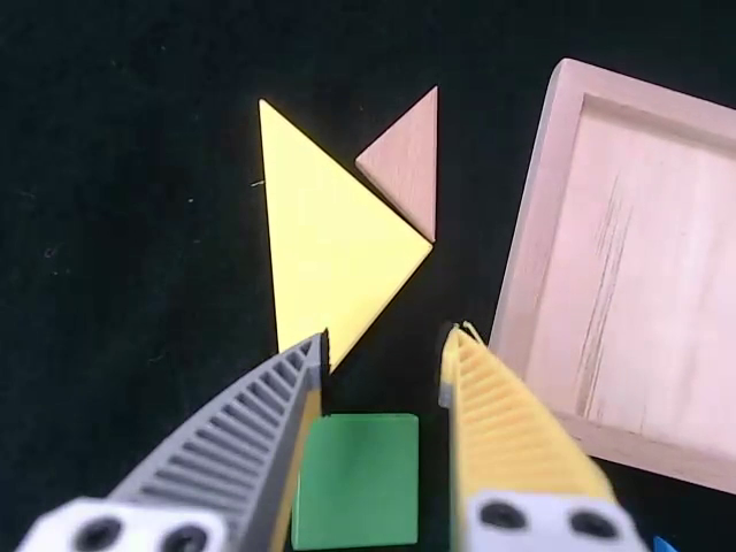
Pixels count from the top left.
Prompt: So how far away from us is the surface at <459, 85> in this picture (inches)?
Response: 6.7 inches or so.

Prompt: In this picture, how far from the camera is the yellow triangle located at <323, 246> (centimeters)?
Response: Maybe 15.6 centimeters.

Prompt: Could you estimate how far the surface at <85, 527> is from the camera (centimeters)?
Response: That's 7.2 centimeters.

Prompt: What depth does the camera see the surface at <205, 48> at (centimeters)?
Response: Roughly 16.3 centimeters.

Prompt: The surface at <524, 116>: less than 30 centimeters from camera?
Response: yep

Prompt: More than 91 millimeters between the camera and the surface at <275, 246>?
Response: yep

